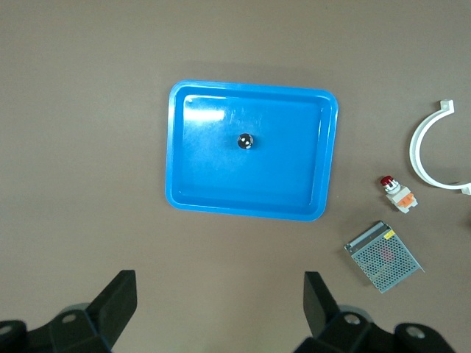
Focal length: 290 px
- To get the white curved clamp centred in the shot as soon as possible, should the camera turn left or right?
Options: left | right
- right
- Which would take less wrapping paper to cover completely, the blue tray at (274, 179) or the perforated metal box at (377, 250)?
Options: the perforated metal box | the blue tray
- the perforated metal box
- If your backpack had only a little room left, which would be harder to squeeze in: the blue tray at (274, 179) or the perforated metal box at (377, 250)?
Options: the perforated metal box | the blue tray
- the blue tray
